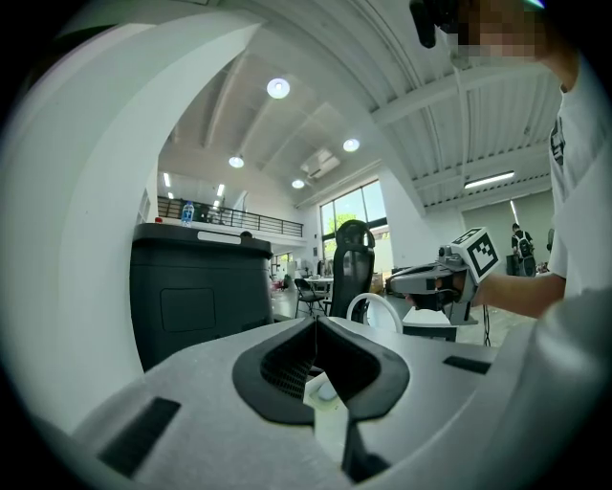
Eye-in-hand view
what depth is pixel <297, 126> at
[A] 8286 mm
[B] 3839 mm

[B] 3839 mm

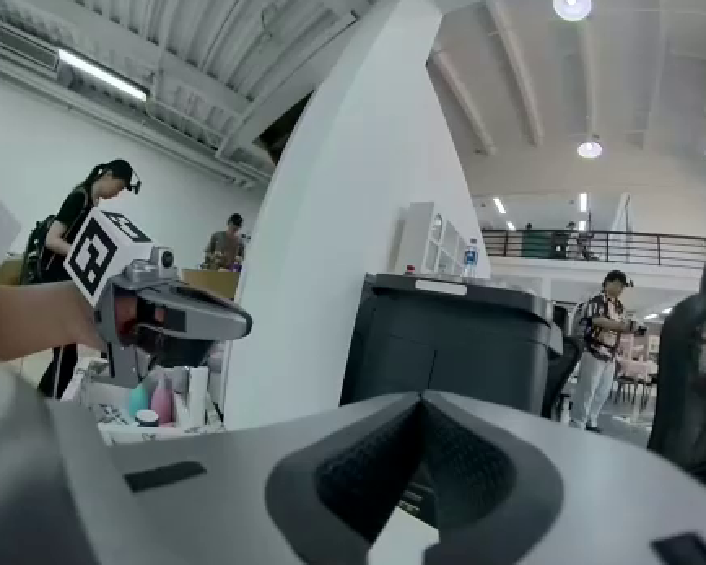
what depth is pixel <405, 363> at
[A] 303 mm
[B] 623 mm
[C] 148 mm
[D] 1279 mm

[B] 623 mm

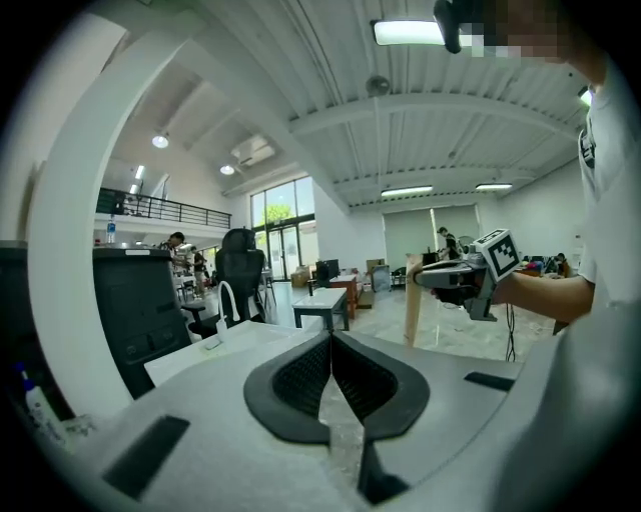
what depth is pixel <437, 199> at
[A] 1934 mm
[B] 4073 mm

[B] 4073 mm

